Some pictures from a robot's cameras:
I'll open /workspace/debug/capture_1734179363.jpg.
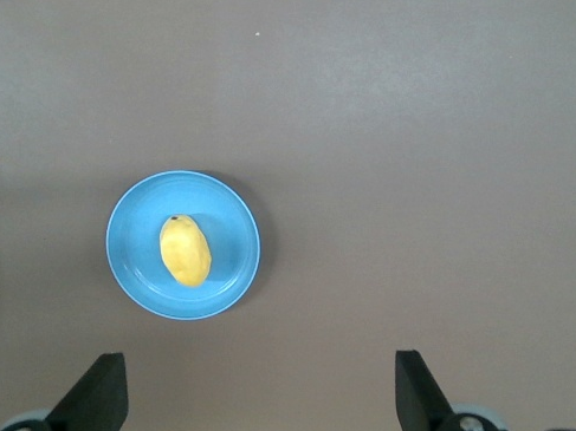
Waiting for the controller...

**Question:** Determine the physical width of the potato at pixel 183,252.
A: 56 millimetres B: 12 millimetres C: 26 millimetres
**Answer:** A

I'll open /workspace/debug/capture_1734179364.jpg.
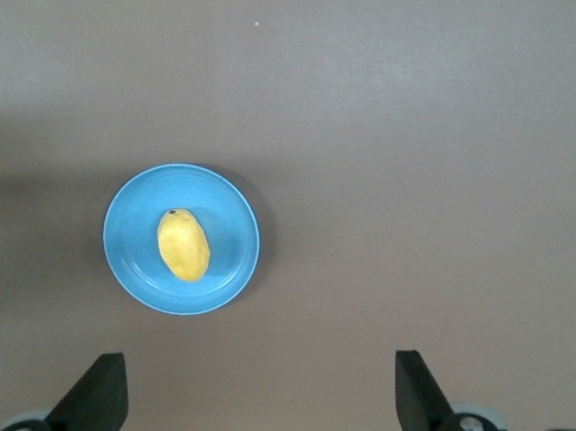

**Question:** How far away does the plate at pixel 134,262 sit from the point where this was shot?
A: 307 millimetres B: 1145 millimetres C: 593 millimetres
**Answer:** C

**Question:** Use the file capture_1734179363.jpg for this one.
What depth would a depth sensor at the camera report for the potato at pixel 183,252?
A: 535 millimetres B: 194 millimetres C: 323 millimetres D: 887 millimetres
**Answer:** A

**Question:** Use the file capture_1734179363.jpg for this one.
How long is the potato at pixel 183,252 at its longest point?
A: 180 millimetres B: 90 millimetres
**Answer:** B

